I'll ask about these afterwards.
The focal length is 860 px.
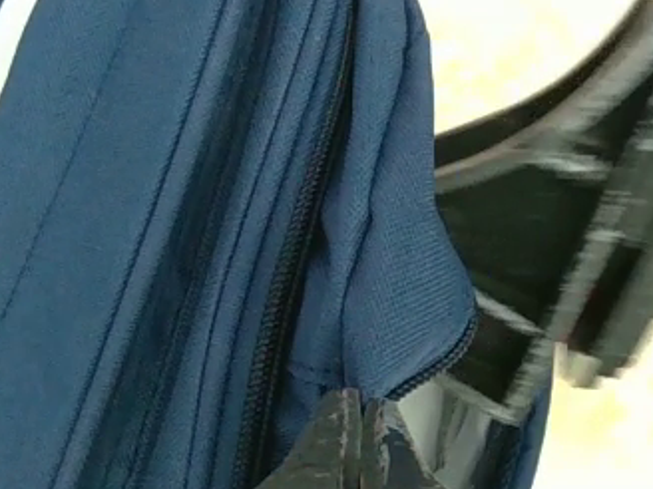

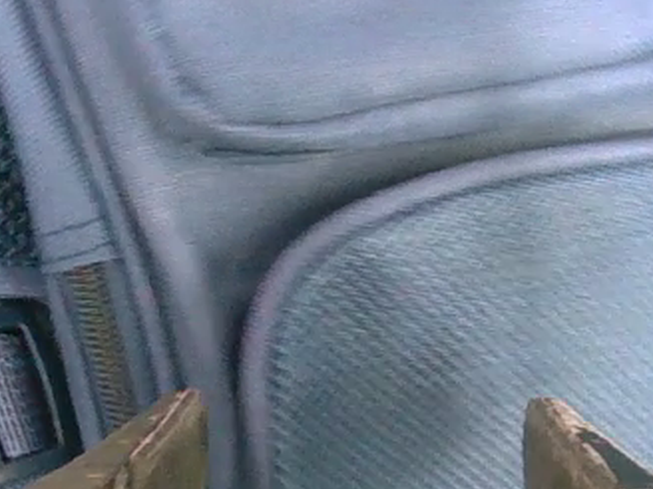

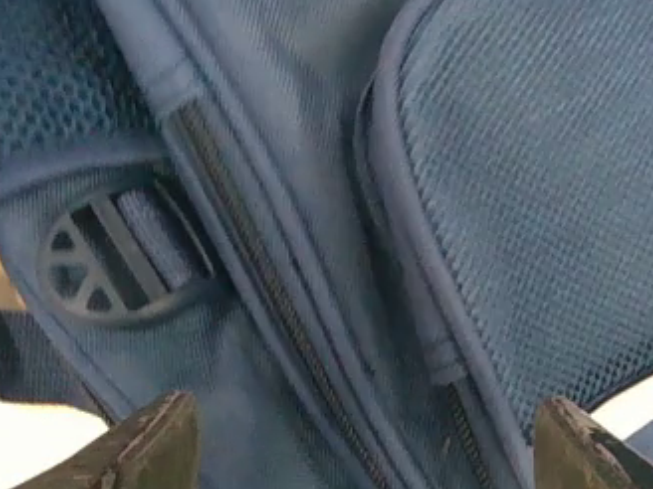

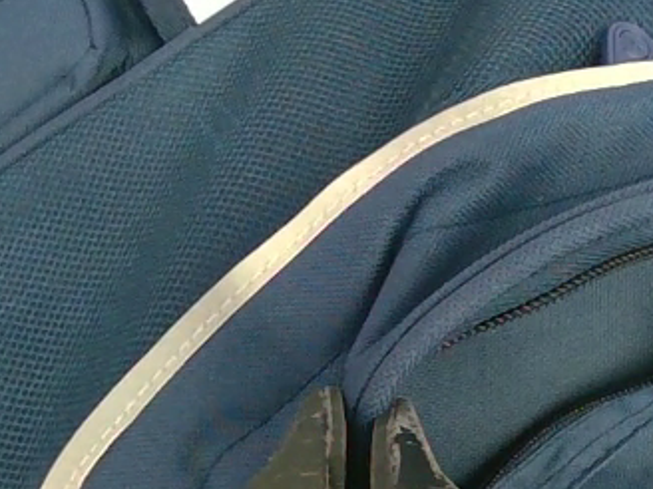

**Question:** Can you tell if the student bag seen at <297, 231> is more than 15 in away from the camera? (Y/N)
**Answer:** N

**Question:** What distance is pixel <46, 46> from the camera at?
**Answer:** 10.6 in

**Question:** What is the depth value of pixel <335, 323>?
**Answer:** 6.4 in

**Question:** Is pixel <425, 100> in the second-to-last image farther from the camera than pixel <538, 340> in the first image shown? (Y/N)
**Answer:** N

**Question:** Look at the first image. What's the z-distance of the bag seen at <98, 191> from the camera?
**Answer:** 7.0 in

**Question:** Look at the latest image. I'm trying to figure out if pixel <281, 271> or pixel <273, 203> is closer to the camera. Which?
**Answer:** Pixel <281, 271>

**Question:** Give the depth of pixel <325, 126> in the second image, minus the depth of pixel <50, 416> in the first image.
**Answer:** -0.9 in

